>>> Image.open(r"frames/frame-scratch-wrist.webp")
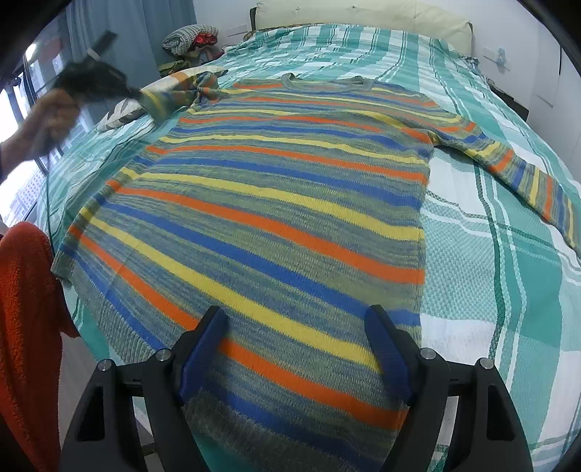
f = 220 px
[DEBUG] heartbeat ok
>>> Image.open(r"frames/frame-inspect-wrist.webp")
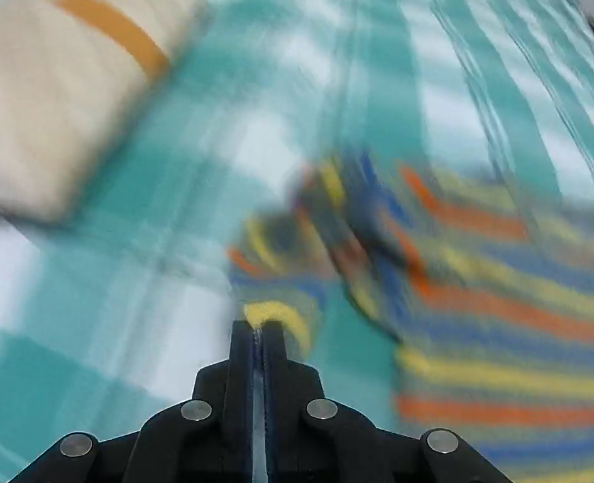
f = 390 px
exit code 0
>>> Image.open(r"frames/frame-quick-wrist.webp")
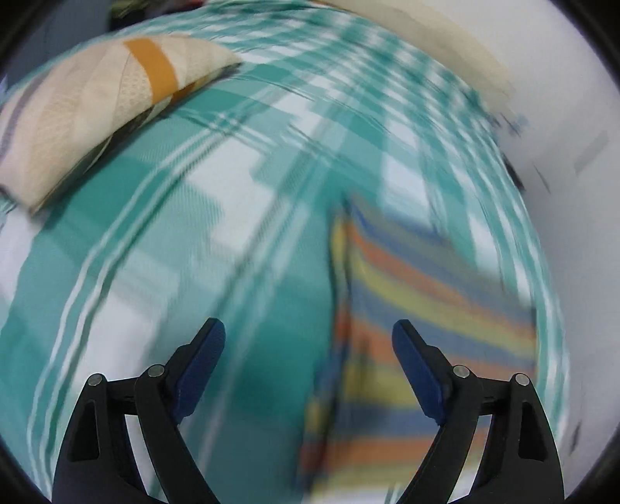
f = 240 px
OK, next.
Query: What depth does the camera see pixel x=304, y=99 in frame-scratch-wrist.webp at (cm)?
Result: 28.0 cm
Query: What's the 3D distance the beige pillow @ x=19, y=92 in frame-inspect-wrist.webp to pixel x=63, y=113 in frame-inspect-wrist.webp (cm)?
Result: 5.2 cm
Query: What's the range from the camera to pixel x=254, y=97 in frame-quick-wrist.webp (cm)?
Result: 25.8 cm
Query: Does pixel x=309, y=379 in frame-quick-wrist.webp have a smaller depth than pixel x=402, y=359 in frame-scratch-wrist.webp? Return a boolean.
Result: false
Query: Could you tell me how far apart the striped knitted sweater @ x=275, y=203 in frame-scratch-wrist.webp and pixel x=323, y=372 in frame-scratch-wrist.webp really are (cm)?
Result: 11.3 cm
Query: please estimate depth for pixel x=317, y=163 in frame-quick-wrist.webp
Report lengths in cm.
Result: 23.4 cm
